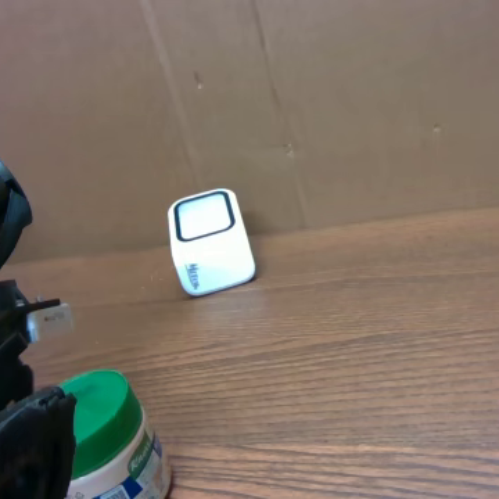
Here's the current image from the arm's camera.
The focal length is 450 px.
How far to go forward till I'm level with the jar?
10.6 cm
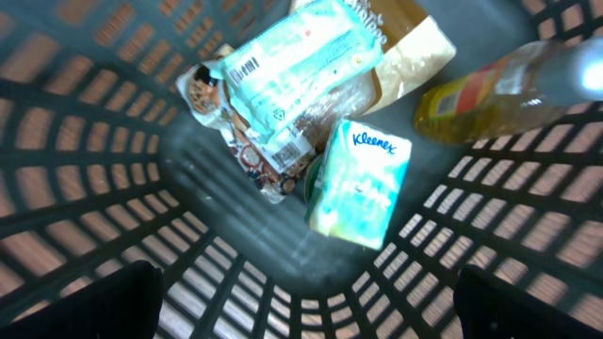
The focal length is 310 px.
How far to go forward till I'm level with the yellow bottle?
10.8 cm
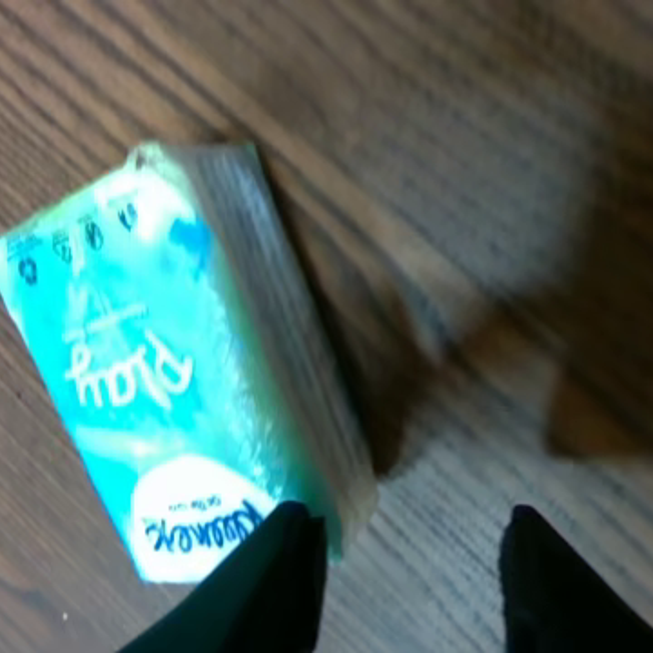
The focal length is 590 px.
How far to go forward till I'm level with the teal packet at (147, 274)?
1.8 cm
